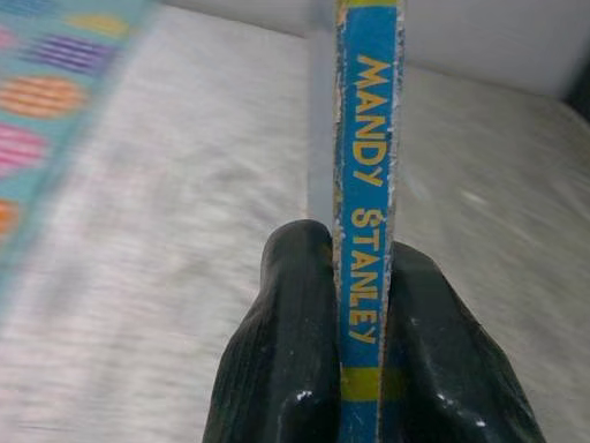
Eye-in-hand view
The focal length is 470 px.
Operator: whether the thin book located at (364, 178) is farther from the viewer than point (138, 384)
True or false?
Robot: False
